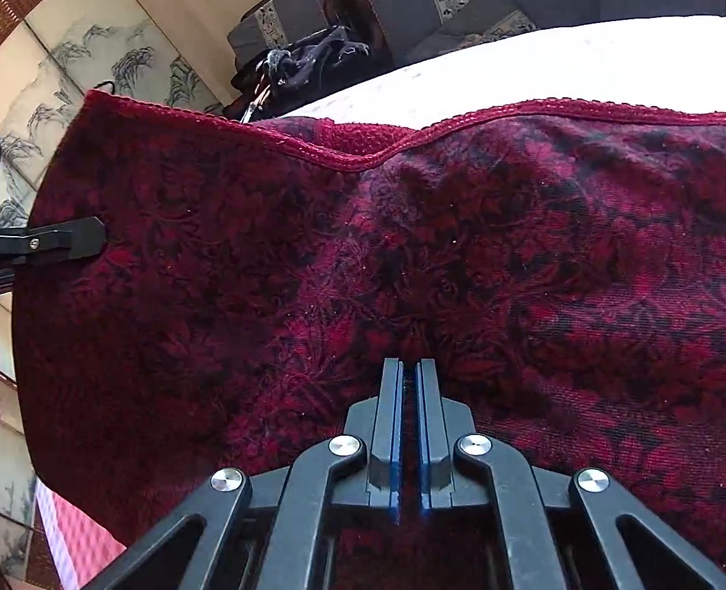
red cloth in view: Yep.
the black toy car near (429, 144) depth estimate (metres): Not found.
